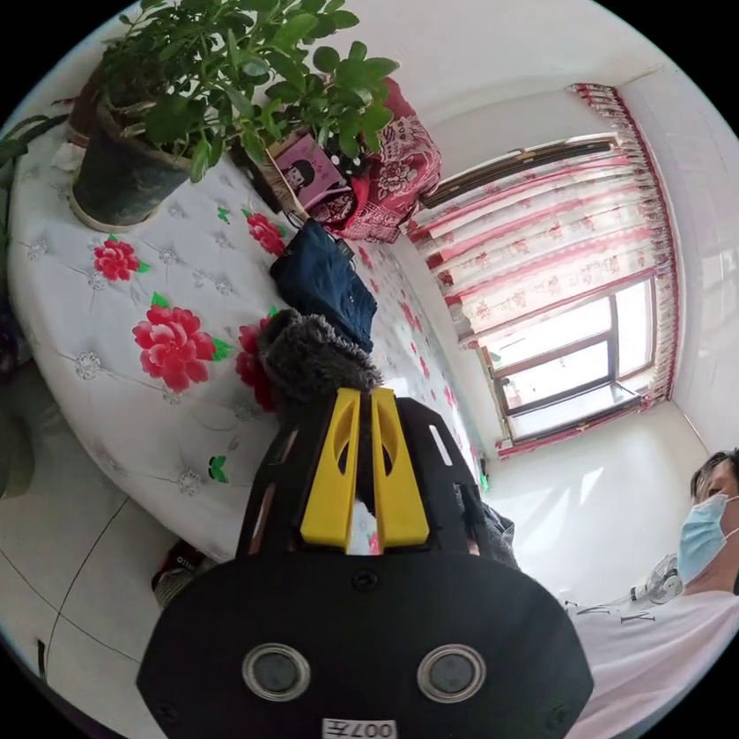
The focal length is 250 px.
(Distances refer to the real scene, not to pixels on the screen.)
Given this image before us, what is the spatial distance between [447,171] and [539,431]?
2.313m

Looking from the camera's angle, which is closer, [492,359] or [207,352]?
[207,352]

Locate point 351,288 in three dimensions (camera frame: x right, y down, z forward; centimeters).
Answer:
(-4.9, -21.7, 64.5)

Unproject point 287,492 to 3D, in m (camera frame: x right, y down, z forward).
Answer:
(-0.025, 0.037, 0.067)

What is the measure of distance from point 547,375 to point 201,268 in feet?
8.054

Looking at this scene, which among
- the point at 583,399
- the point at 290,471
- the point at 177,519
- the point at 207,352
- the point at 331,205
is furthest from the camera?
the point at 583,399

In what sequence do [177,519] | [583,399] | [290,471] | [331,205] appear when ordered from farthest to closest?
[583,399] > [331,205] > [177,519] > [290,471]

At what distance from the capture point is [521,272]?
1446mm

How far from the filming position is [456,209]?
4.234ft

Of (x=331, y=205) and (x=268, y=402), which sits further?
(x=331, y=205)

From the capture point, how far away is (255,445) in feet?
1.037

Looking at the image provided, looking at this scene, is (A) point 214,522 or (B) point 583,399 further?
(B) point 583,399

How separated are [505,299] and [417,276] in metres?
0.648

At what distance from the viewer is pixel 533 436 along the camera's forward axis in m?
2.036

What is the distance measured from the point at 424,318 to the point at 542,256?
0.961 meters

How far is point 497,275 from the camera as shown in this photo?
149.6 centimetres

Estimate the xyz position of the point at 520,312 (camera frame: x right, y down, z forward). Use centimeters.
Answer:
(109.9, -43.3, 158.7)

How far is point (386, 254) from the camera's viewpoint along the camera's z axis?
4.807 feet

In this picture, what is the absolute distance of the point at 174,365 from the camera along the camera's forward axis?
250mm

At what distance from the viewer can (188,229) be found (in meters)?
0.314

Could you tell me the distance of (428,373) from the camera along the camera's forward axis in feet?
4.593

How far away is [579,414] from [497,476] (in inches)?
40.94

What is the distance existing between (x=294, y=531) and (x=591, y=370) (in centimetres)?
264.2
